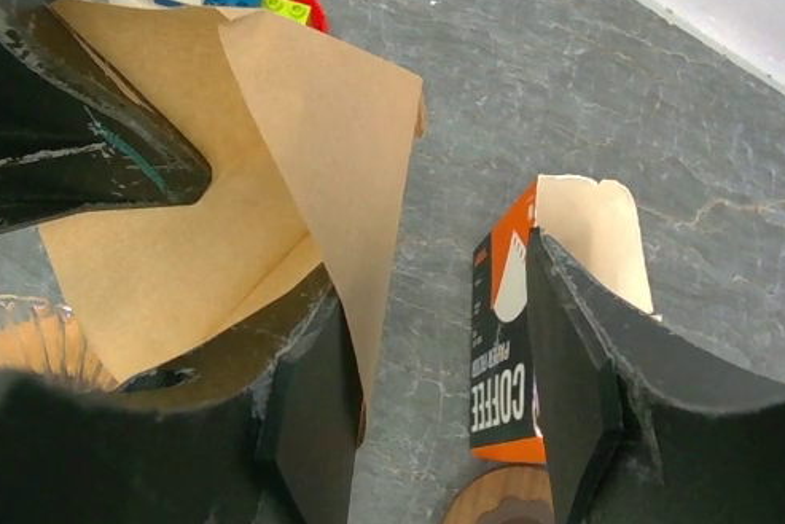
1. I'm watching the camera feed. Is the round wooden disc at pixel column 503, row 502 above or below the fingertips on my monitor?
Below
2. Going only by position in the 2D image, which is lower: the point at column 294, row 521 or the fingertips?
The point at column 294, row 521
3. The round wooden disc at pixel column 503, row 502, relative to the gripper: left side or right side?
Right
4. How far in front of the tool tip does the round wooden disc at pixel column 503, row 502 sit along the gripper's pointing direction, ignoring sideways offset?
20 millimetres
